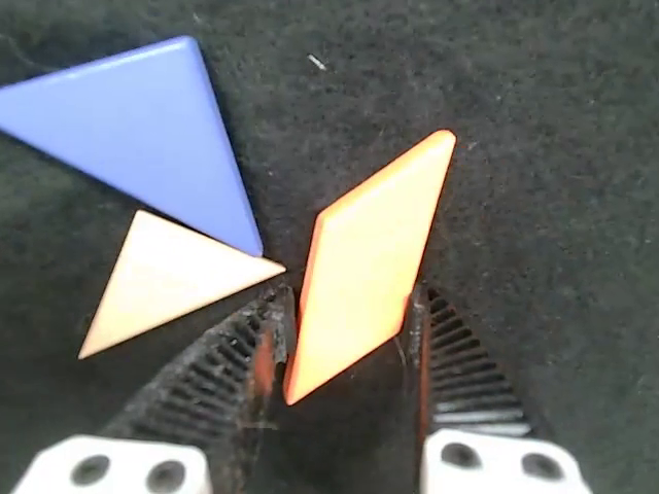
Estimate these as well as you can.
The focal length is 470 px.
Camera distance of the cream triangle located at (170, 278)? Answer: It's 0.112 m away.
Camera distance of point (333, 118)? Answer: It's 0.110 m away.
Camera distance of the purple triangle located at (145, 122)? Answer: It's 0.098 m away.
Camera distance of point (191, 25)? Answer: It's 0.100 m away.
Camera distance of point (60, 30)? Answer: It's 0.097 m away.
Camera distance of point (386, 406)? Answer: It's 0.134 m away.
